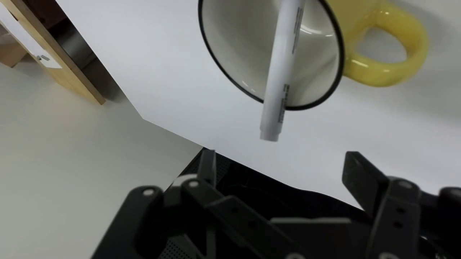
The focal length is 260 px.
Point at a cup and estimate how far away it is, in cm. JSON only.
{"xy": [241, 46], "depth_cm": 20.3}
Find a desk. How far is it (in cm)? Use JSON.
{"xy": [74, 79], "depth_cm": 113.7}
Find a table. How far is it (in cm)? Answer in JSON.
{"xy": [158, 68], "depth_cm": 46.5}
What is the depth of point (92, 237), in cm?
90.9
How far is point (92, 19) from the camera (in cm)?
47.7
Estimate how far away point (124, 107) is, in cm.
122.4
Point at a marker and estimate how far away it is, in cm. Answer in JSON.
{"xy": [282, 59], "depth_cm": 17.4}
